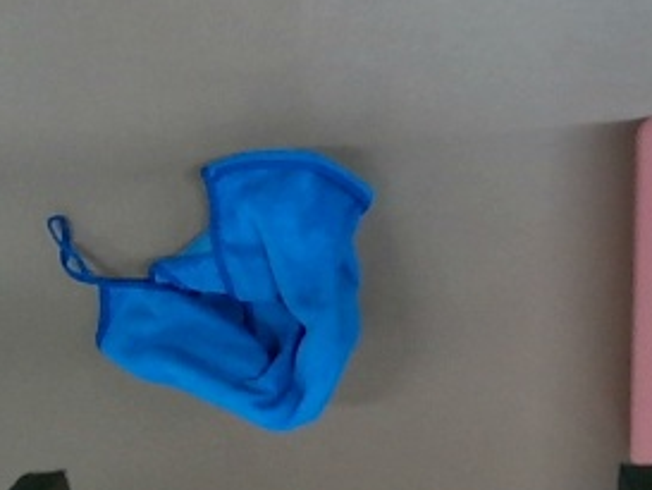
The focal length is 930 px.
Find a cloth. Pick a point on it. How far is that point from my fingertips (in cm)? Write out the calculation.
Where the fingertips would meet: pixel (346, 483), depth ≈ 16.4 cm
Cloth: pixel (240, 321), depth ≈ 55.9 cm
Ahead = object depth - fingertip depth = 55.9 - 16.4 = 39.5 cm
Right of the fingertips ≈ -9.0 cm
Down from the fingertips ≈ 4.6 cm
Straight-line distance = sqrt(ahead^2 + right^2 + down^2) = sqrt(39.5^2 + (-9.0)^2 + 4.6^2) = 40.8 cm
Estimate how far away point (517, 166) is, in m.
0.56
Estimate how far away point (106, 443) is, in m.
0.58
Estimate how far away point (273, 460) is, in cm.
58.2
